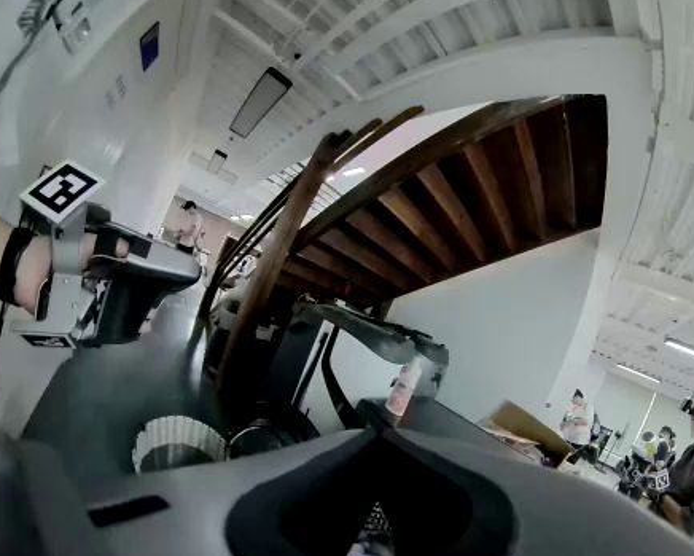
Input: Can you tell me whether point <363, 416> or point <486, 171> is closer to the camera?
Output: Point <363, 416>
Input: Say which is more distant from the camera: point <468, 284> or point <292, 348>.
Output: Point <468, 284>
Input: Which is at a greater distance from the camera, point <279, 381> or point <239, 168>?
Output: Point <239, 168>
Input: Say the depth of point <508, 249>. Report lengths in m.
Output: 1.76 meters
